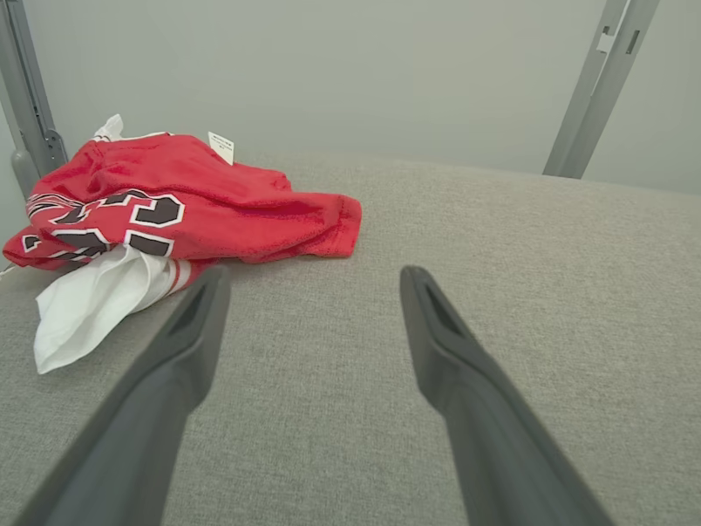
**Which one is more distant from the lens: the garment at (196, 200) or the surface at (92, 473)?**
The garment at (196, 200)

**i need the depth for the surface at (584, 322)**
29.7 cm

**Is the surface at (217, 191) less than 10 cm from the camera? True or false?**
False

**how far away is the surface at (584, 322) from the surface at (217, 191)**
26.2 cm

